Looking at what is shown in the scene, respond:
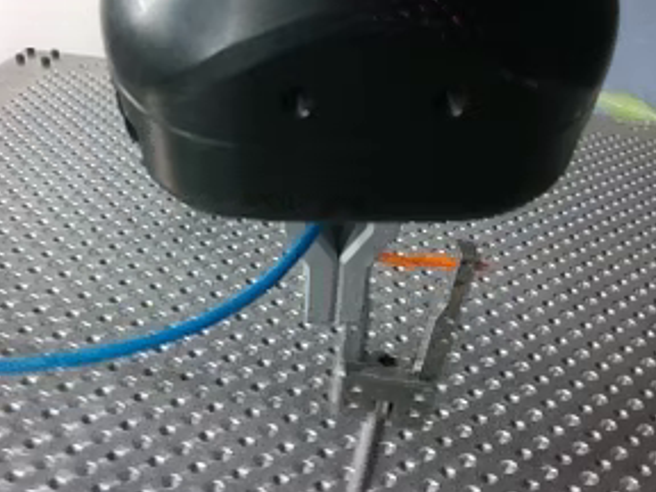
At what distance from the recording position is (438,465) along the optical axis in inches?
13.51

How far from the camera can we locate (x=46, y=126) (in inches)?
25.12

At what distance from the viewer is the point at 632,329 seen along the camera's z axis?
46.7 cm

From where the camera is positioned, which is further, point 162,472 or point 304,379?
point 304,379

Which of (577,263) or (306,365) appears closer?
(306,365)

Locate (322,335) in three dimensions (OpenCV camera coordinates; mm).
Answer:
(-3, 55, 422)

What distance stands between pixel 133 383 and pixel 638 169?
0.552 m

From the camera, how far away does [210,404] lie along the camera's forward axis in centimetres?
35.9

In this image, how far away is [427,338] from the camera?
0.704 ft

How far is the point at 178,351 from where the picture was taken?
15.42 inches

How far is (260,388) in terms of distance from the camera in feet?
1.238

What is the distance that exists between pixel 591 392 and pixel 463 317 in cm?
8.7

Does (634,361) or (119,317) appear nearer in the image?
(119,317)

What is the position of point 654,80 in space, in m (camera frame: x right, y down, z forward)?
(0.392, -0.199, 0.874)

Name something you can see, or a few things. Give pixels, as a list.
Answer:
- blue cable (133, 345)

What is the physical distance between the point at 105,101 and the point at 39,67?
12.8 cm

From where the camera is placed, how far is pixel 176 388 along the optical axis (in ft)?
1.200

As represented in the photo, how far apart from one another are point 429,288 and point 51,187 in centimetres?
30.4
